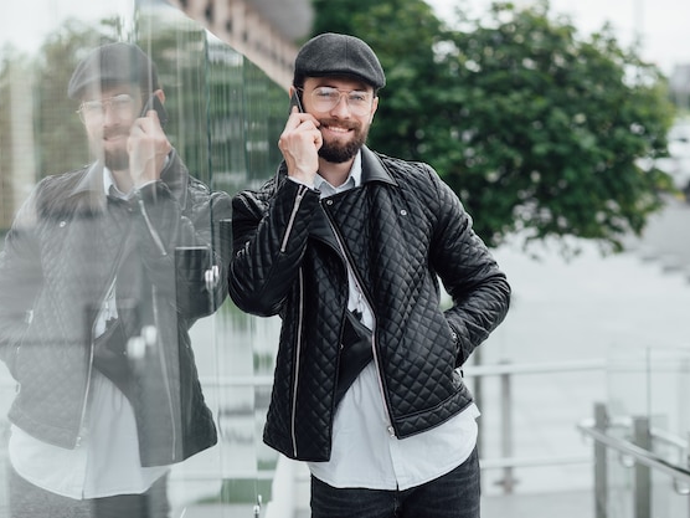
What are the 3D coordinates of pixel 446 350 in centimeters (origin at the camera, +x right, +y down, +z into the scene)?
(22, 20, 231)

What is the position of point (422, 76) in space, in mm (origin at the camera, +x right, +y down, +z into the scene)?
(523, -1230, 7124)

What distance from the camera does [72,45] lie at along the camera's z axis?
57.6 inches

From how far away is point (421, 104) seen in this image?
6.88 meters

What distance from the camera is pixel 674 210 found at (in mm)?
29246

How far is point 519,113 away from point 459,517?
463 centimetres

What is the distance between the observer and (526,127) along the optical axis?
676 centimetres

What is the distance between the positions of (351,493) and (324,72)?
93 cm

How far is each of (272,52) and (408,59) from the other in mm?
29955

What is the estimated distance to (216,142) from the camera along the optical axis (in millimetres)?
2514

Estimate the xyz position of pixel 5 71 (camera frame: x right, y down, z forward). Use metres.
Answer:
(-0.41, -0.23, 1.28)

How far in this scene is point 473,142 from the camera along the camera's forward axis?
6.88m

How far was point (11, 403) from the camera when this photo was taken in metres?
1.36

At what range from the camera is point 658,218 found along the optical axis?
8535mm

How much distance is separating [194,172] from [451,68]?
202 inches

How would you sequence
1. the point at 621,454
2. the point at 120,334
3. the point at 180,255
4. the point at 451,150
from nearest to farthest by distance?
the point at 120,334, the point at 180,255, the point at 621,454, the point at 451,150

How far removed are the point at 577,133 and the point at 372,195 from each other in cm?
469

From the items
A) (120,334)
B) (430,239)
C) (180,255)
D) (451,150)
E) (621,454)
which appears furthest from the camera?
(451,150)

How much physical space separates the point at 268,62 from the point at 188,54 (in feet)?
105

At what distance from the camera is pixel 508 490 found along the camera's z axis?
23.2 ft

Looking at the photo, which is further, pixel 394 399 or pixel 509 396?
pixel 509 396

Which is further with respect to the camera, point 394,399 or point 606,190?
point 606,190

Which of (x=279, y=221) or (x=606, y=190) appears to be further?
(x=606, y=190)
